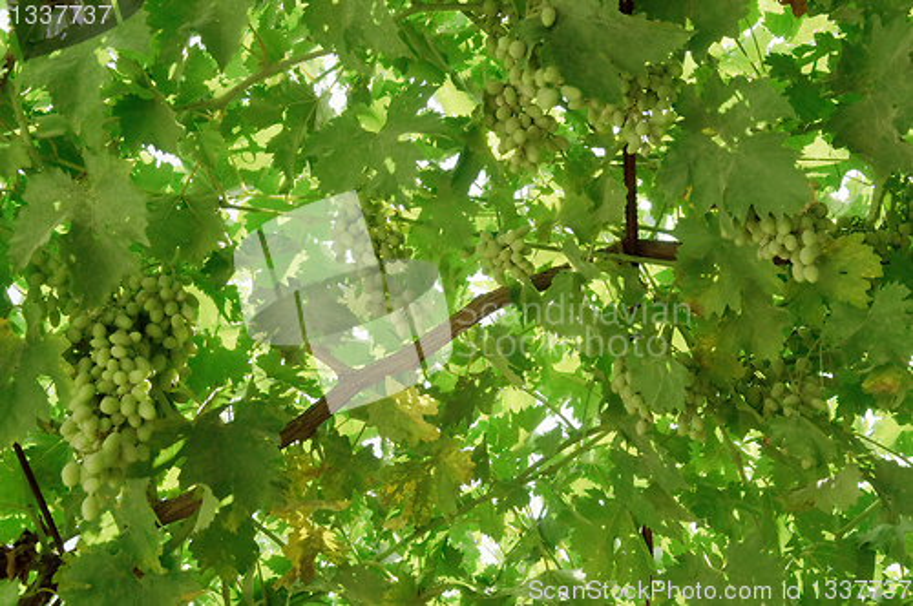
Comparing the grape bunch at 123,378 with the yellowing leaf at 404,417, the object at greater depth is the yellowing leaf.
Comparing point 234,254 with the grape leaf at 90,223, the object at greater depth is point 234,254.
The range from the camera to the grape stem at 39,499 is 1045 mm.
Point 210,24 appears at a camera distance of 926 mm.
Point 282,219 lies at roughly 1274 mm from the camera.
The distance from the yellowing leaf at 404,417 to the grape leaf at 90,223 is 402 mm.
